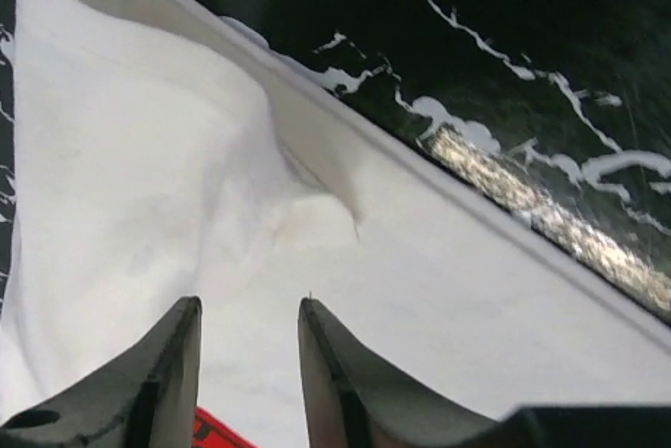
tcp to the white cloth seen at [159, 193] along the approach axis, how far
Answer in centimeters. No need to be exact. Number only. 9
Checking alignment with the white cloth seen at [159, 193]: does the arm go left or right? left
